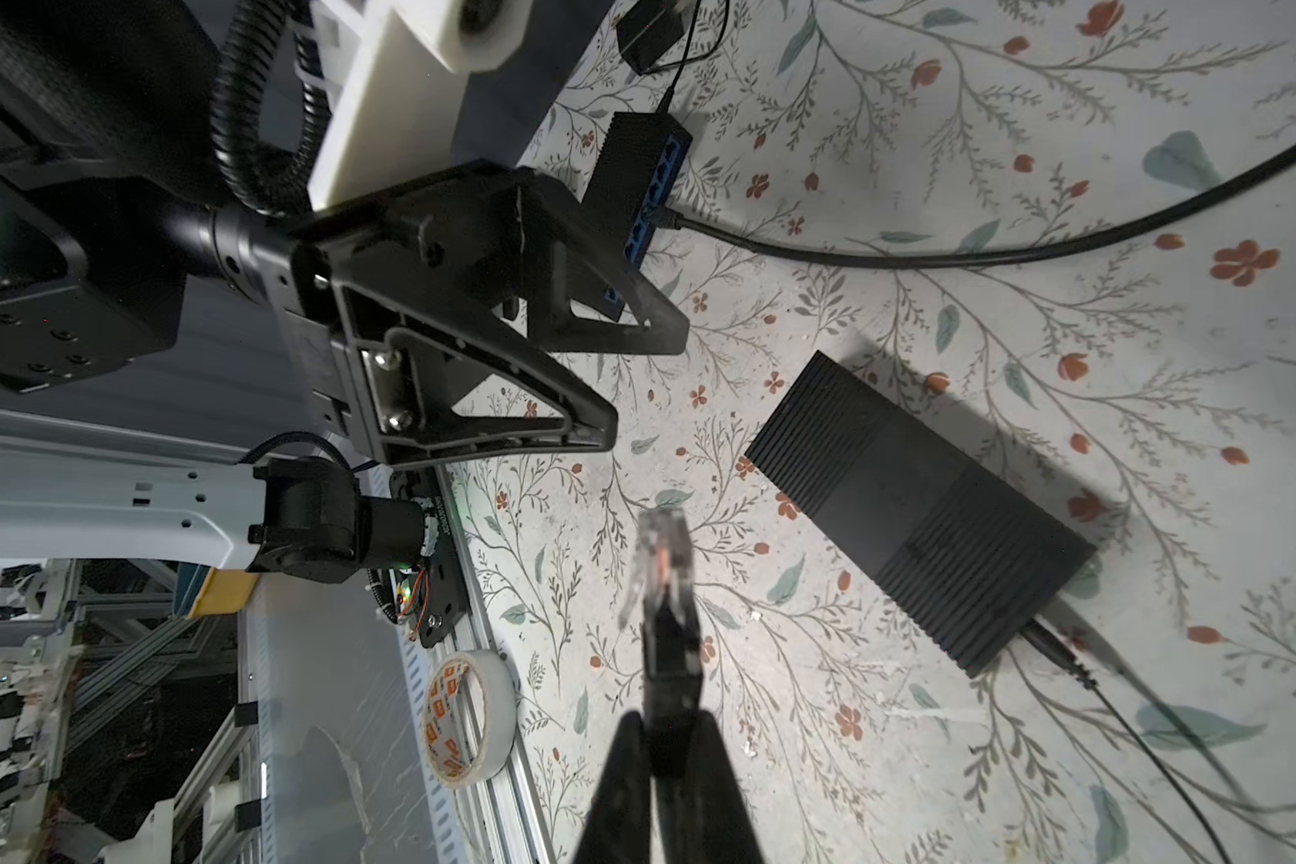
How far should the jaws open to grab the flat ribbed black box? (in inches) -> 2.5
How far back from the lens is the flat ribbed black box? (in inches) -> 8.8
